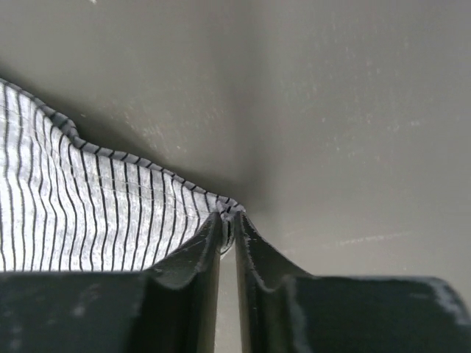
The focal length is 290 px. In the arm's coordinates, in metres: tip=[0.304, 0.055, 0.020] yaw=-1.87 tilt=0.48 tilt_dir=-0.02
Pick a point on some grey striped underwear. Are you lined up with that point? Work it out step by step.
Grey striped underwear: pixel (85, 206)
Spot straight below the gripper: (229, 215)
Error right in the picture ≈ -0.081 m
Error up in the picture ≈ -0.002 m
Picture right, in the arm's axes = (cos(yaw), sin(yaw)) = (cos(-1.87), sin(-1.87)) = (-0.295, -0.956)
Picture up, in the arm's axes = (-sin(yaw), cos(yaw)) = (0.956, -0.295)
Move = error right × picture right + error up × picture up = -0.081 × (-0.295, -0.956) + (-0.002) × (0.956, -0.295) = (0.022, 0.078) m
Goal = tip + move = (0.304, 0.055) + (0.022, 0.078) = (0.326, 0.133) m
Distance to move = √(0.022² + 0.078²) = 0.081 m
Lined up (within 0.02 m)? 0.081 ≥ 0.02, so no
